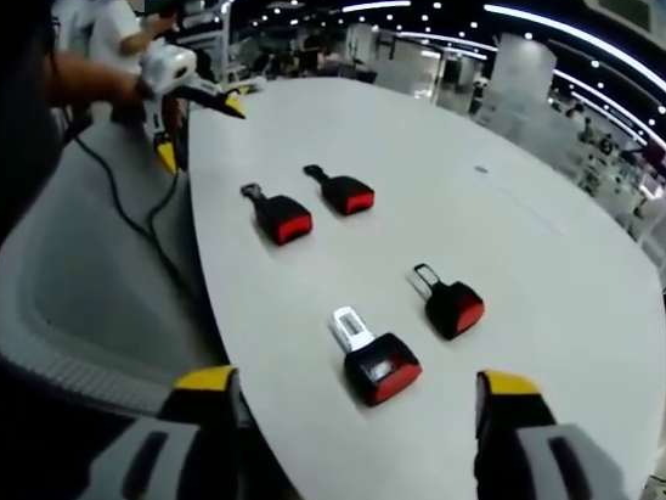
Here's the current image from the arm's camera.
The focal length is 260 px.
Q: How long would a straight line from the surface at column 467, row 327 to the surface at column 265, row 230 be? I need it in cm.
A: They're about 25 centimetres apart.
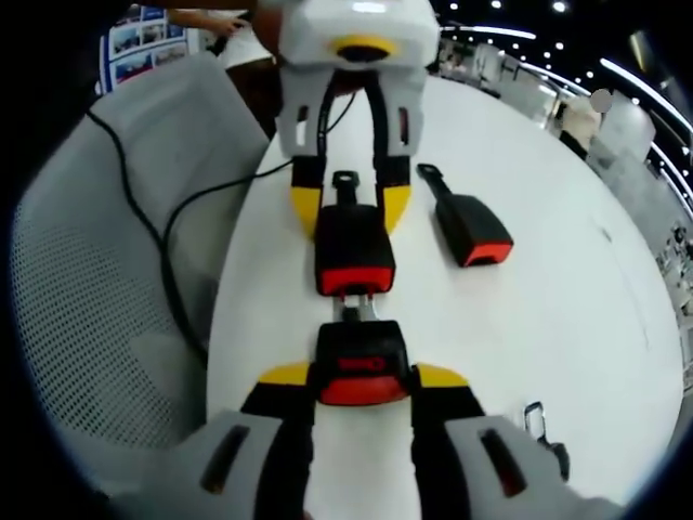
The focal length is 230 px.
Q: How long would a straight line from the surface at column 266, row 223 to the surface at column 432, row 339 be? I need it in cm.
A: They're about 17 centimetres apart.
